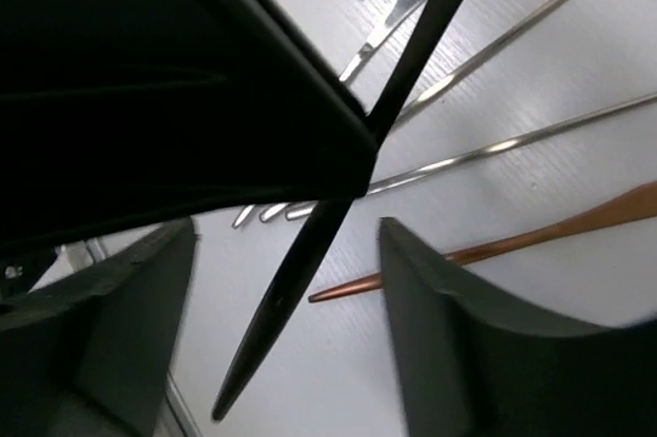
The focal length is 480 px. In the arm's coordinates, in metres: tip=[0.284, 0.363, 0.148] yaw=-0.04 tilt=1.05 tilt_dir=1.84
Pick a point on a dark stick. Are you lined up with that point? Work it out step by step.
Dark stick: pixel (312, 247)
Spot straight below the gripper: (284, 226)
Error right in the picture ~ 0.024 m
Error up in the picture ~ -0.004 m
Picture right, in the arm's axes = (cos(yaw), sin(yaw)) = (cos(-0.04), sin(-0.04)) = (0.999, -0.040)
Picture up, in the arm's axes = (-sin(yaw), cos(yaw)) = (0.040, 0.999)
Move = error right * picture right + error up * picture up = 0.024 * (0.999, -0.040) + (-0.004) * (0.040, 0.999) = (0.024, -0.005) m
Goal = tip + move = (0.284, 0.363) + (0.024, -0.005) = (0.308, 0.358) m
Length of the move = sqrt(0.024**2 + (-0.005)**2) = 0.025 m
Lined up (within 0.02 m)? 0.025 >= 0.02, so no
